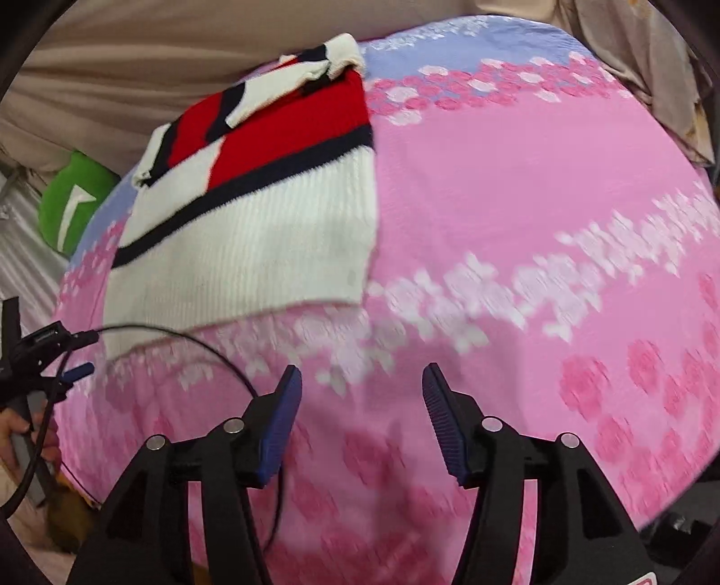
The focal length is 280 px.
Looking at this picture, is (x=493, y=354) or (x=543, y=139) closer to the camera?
(x=493, y=354)

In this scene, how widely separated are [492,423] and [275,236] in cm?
19.6

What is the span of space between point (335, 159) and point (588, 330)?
236 millimetres

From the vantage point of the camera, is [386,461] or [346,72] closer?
[386,461]

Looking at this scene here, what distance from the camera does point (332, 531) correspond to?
0.132m

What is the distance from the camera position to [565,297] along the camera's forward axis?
0.436ft

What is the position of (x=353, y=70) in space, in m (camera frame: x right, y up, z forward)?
(-0.008, 0.306, 0.279)

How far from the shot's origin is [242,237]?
221mm

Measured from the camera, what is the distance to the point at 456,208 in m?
0.178

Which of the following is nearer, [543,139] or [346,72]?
[543,139]

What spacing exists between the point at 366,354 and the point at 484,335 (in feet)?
0.227

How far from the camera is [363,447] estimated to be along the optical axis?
0.147 metres

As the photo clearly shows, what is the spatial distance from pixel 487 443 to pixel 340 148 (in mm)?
248

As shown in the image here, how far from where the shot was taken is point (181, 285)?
8.94 inches

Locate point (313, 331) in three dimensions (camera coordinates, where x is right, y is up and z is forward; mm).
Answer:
(-30, -22, 176)

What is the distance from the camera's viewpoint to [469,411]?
0.261 ft

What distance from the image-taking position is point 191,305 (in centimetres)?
21.5

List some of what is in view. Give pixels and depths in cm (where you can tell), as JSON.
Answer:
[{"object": "green cushion", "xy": [74, 202]}, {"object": "black cable", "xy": [180, 335]}, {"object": "sweater", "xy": [252, 234], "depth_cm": 21.8}]
